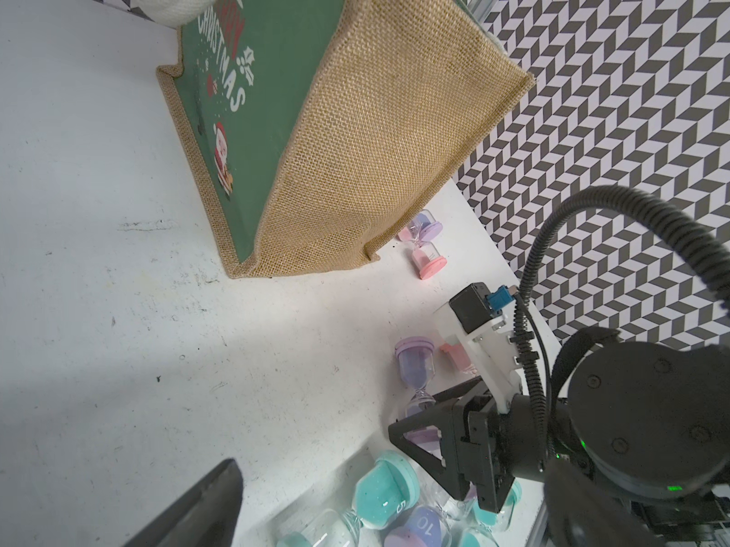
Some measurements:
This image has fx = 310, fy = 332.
Is pixel (x=202, y=135) nearer the camera than pixel (x=382, y=109), or is it the reverse? Reply in plain English. -> The closer one is pixel (x=382, y=109).
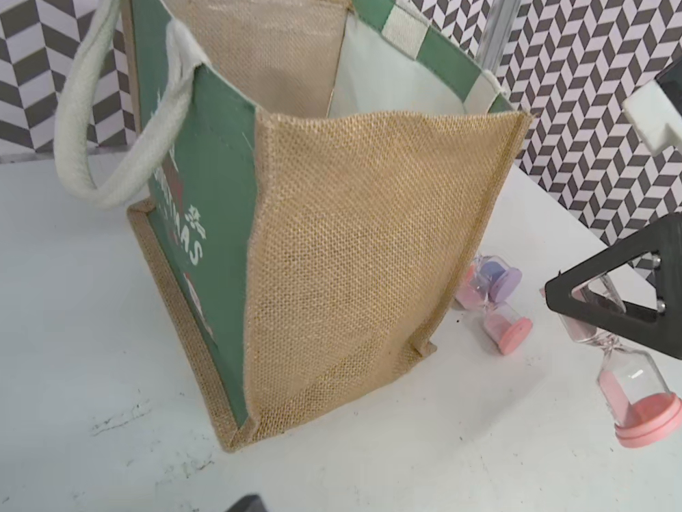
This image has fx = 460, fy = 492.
Is pixel (x=5, y=200) nearer the camera than pixel (x=520, y=425), or is it the reverse? Reply in plain English. -> The closer one is pixel (x=520, y=425).
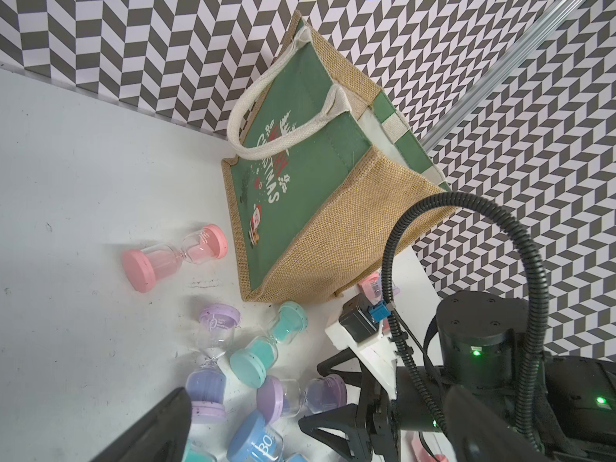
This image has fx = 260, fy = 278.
Is pixel (x=526, y=139) nearer the camera than pixel (x=416, y=251), or is it the reverse? Reply in plain English. -> The closer one is pixel (x=526, y=139).
